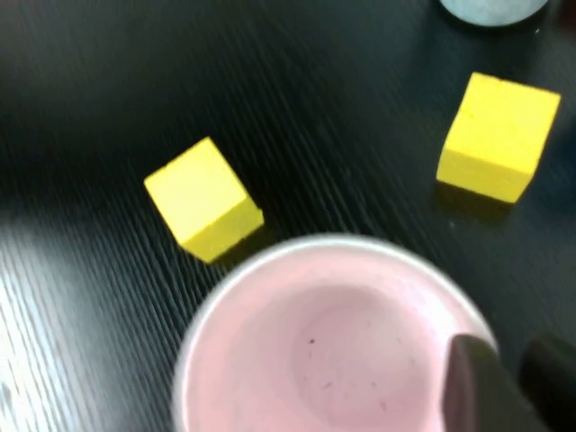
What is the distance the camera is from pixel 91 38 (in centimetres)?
33.9

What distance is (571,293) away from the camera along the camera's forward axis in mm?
247

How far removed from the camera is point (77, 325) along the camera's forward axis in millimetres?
287

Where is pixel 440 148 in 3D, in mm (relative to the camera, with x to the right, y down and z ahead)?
(81, -38, 278)

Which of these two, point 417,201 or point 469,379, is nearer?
point 469,379

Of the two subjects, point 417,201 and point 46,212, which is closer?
point 417,201

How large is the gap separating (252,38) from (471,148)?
0.147 m

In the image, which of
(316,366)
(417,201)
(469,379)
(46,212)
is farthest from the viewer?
(46,212)

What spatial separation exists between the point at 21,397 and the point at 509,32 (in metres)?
0.317

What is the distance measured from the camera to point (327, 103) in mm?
297

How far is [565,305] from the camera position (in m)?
0.245

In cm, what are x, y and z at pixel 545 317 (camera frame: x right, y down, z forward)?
(11.8, 4.2, 24.5)

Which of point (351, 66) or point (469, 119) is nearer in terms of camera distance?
point (469, 119)

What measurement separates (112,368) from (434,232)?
174 millimetres

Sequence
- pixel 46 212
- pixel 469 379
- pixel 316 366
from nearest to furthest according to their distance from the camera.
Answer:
pixel 469 379, pixel 316 366, pixel 46 212

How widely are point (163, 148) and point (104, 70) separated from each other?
6.8 cm

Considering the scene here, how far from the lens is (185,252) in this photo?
0.939 ft

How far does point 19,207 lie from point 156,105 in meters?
0.097

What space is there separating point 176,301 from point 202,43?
0.502 ft

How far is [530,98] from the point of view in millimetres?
241

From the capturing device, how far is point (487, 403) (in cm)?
8.6

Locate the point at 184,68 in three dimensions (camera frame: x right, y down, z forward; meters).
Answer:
(-0.056, -0.090, 0.320)

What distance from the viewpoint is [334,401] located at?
0.233 meters
